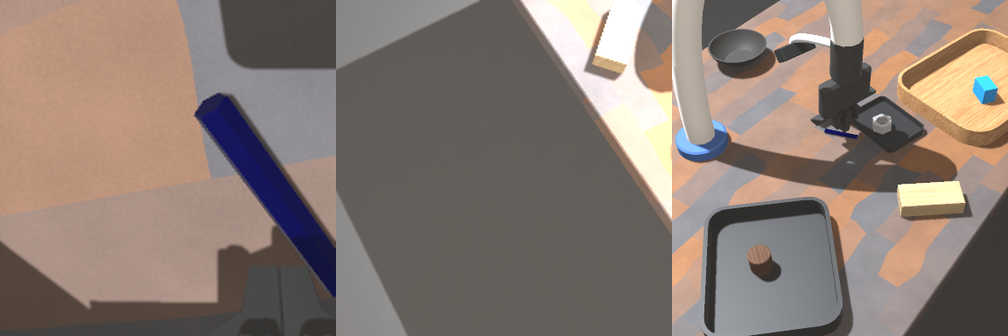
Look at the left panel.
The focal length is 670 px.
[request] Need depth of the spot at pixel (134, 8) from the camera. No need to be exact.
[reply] 5 inches
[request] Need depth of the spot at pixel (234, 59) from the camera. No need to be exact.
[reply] 5 inches
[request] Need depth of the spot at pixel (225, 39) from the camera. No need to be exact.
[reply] 5 inches
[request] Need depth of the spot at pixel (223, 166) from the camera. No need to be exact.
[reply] 6 inches
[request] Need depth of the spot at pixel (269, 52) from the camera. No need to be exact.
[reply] 5 inches
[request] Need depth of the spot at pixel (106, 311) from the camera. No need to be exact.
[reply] 7 inches
